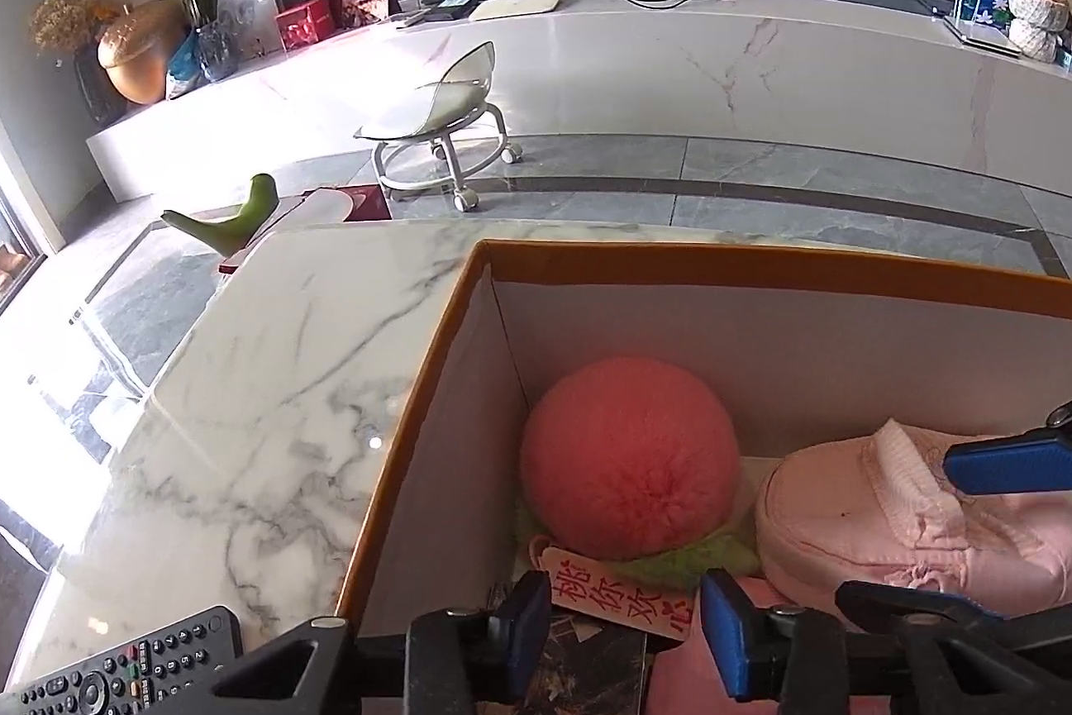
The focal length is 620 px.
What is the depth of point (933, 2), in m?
1.080
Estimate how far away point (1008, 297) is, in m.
0.177
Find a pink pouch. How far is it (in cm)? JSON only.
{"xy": [875, 531], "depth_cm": 18.3}
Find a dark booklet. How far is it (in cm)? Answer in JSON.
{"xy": [578, 688], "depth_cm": 19.1}
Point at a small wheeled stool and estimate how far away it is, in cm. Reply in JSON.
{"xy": [437, 126], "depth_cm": 101.1}
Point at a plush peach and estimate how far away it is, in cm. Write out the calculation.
Pixel: (627, 465)
Edges: (521, 484), (734, 429)
Apparent span = √((734 - 521)² + (484 - 429)²) = 220 px
Real span ≈ 7.5 cm
Distance = focal length × real span / apparent span = 620 × 7.5 / 220 = 21.1 cm
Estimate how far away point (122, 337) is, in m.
1.064
